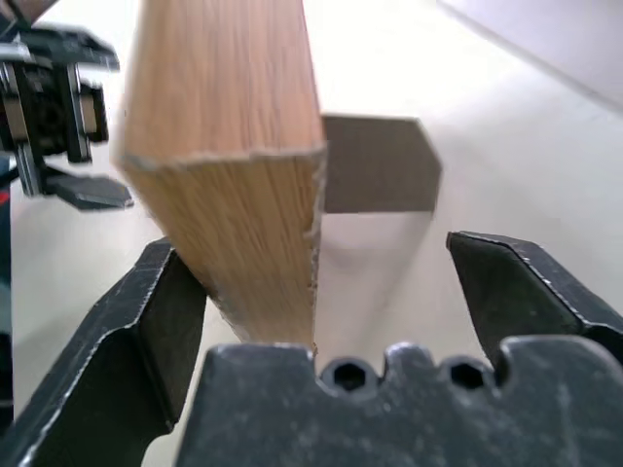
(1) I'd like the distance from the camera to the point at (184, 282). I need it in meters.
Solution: Approximately 0.079 m.
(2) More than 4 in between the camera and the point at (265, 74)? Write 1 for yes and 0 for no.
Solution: 0
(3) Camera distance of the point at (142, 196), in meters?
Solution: Approximately 0.060 m.
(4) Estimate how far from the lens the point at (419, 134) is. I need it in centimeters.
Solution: Approximately 19.2 cm.
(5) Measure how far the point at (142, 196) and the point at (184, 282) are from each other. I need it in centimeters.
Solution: Approximately 2.4 cm.
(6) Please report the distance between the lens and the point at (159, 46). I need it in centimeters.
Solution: Approximately 6.2 cm.
